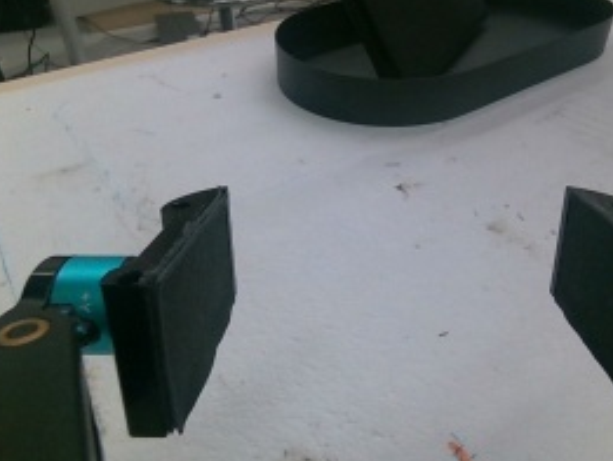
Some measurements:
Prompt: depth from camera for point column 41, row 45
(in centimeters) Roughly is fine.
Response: Somewhere near 211 cm.

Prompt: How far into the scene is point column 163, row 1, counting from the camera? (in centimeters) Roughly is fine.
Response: Roughly 109 cm from the viewpoint.

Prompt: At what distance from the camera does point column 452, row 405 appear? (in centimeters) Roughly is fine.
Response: Estimated at 16 cm.

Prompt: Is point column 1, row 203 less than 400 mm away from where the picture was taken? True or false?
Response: true

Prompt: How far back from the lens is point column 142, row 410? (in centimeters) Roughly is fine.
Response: It's 8 cm away.

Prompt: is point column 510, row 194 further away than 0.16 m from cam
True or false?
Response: true

